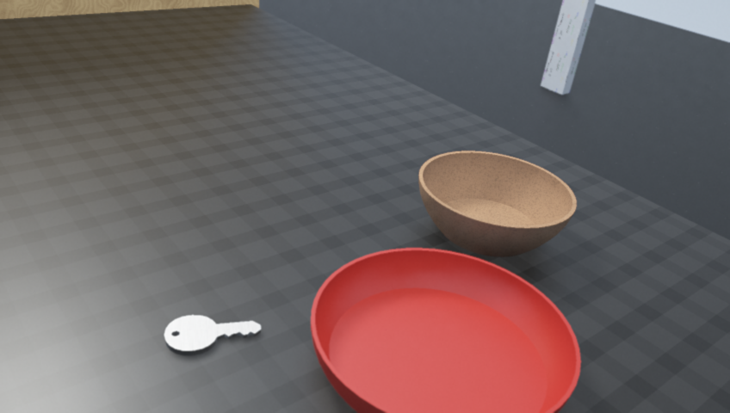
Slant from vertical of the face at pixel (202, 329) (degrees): 90°
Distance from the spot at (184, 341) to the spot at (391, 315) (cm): 9.6 centimeters
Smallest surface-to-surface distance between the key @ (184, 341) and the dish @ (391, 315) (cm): 2.6 centimeters
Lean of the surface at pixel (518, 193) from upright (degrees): 34°
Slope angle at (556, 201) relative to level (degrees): 67°
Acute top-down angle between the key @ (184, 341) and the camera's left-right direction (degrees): 24°
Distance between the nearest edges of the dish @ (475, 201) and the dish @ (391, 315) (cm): 2.1 centimeters
